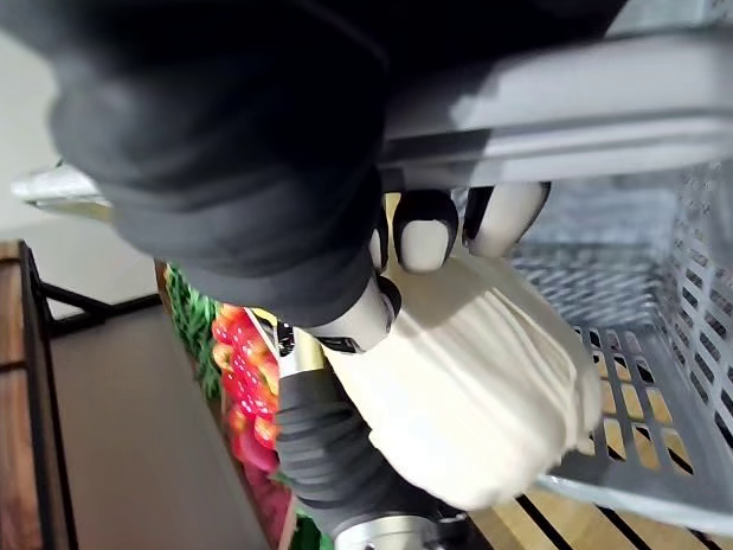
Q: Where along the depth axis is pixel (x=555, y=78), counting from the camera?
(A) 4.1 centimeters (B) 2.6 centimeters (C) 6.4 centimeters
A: (C) 6.4 centimeters
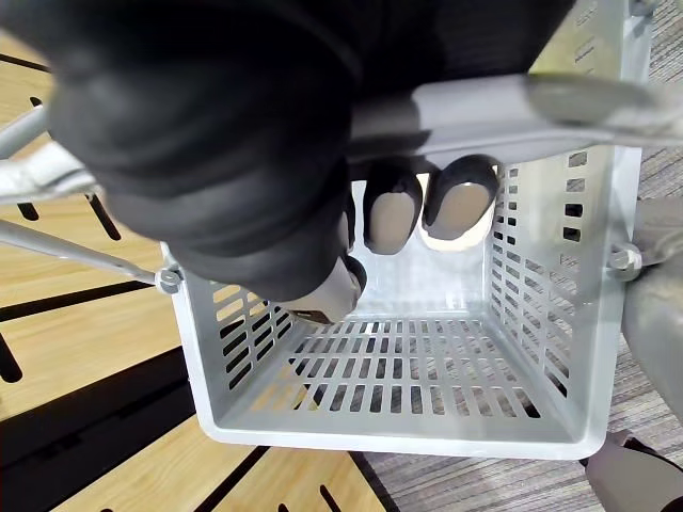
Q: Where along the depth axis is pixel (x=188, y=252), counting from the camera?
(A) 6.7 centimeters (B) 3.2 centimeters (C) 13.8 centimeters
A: (A) 6.7 centimeters
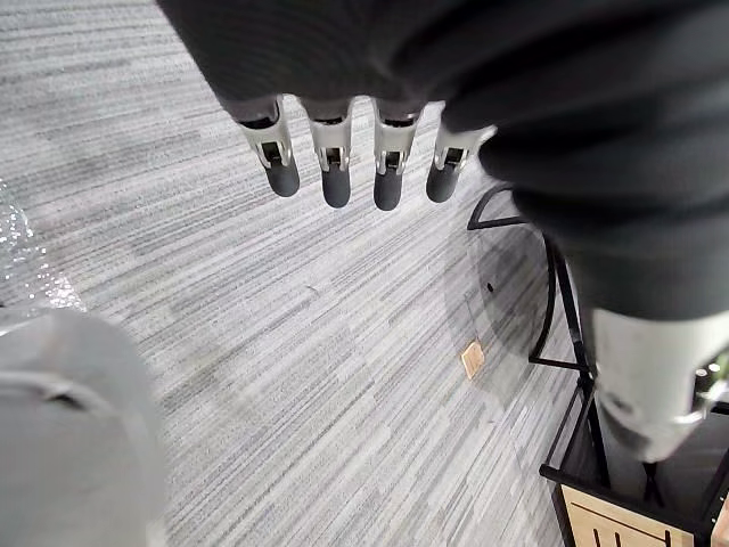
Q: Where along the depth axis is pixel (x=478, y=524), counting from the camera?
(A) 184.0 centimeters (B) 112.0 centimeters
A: (B) 112.0 centimeters
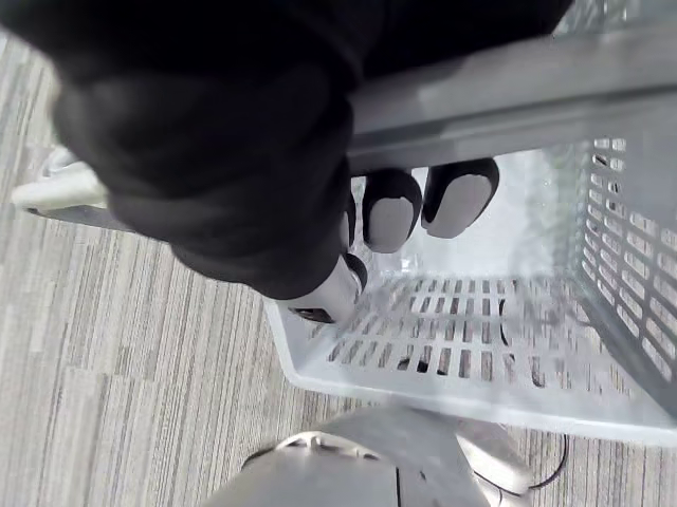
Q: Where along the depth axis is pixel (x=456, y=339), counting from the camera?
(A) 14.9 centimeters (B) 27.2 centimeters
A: (B) 27.2 centimeters
